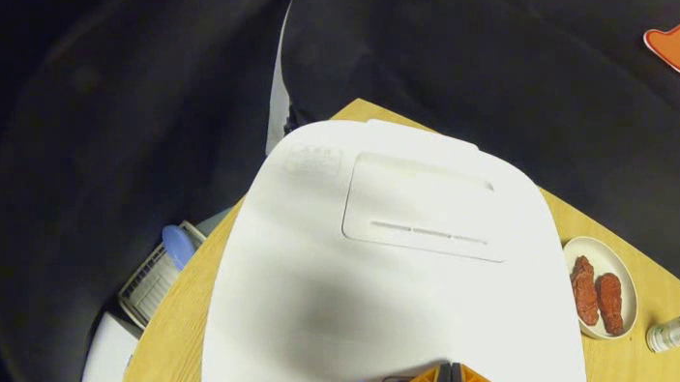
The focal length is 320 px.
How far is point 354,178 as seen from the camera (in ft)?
0.804

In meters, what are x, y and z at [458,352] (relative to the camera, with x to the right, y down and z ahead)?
(0.065, 0.107, 0.147)

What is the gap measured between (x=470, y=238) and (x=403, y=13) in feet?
1.904

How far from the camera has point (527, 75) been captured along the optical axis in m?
0.457

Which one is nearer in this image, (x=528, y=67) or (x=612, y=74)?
(x=612, y=74)

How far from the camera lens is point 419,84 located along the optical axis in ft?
2.087

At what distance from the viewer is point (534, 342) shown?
0.148m

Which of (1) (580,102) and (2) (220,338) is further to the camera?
(1) (580,102)

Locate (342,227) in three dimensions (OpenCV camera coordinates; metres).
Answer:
(0.002, 0.028, 0.212)

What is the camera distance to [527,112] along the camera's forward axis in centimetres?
49.9

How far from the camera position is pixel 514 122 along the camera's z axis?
53.1 centimetres

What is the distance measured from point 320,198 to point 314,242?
0.041 m

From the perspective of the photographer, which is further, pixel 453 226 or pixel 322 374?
pixel 453 226

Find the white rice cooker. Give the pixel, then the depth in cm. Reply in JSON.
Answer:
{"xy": [394, 281], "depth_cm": 18.4}

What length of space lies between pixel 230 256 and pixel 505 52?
55.9cm

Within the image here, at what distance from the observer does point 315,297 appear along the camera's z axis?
0.173m

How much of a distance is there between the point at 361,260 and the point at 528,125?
51.1 cm

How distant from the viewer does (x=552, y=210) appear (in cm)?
48.6
